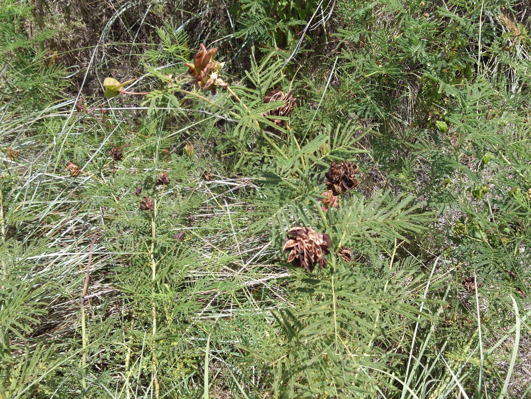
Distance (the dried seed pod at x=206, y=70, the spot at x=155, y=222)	27.8cm
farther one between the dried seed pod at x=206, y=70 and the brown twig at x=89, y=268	the brown twig
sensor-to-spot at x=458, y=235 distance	62.9cm
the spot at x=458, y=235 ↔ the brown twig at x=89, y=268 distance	42.4cm
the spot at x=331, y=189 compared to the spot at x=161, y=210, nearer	the spot at x=331, y=189
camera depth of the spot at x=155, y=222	60.9cm
